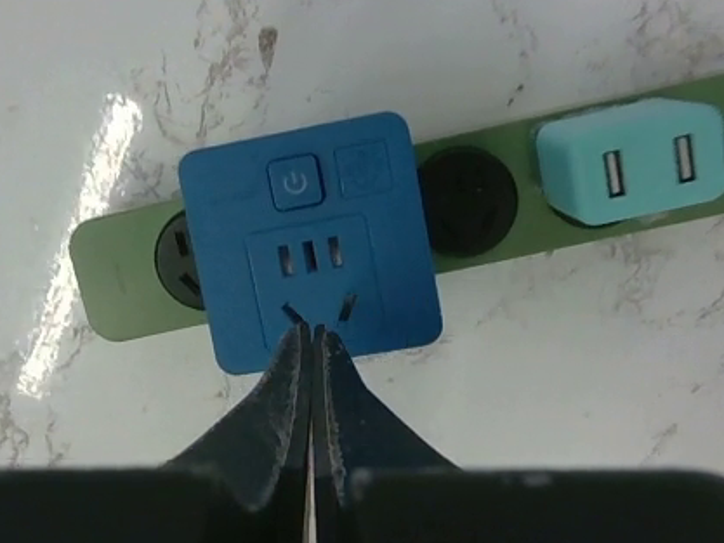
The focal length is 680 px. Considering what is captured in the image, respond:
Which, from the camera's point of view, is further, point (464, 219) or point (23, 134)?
point (23, 134)

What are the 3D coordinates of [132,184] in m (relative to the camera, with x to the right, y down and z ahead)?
(-0.089, -0.034, 0.258)

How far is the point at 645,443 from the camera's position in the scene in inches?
10.90

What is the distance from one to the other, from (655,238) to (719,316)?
40 millimetres

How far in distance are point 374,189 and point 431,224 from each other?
0.068 meters

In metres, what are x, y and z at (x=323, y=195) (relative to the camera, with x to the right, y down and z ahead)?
(-0.010, -0.019, 0.166)

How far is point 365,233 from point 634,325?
14.7 centimetres

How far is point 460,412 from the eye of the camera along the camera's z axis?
27.4 cm

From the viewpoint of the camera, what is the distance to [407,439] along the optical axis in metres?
0.089

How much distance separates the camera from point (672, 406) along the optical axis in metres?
0.274

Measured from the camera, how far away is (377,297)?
0.560ft

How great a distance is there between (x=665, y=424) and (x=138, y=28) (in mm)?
255

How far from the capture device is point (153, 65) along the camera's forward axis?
249 mm

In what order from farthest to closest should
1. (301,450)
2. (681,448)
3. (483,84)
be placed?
(681,448)
(483,84)
(301,450)

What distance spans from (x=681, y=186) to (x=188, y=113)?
170 mm

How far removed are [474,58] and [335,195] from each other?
11.2 cm

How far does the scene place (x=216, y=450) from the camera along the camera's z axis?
8.4 cm

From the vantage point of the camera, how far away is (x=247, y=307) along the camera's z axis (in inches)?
6.76

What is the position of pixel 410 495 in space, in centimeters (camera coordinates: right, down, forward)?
(0.2, 1.1, 3.4)

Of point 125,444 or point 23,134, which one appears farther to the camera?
point 125,444

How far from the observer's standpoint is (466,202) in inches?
9.01

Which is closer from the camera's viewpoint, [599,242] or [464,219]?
[464,219]

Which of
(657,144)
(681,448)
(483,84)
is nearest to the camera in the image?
(657,144)
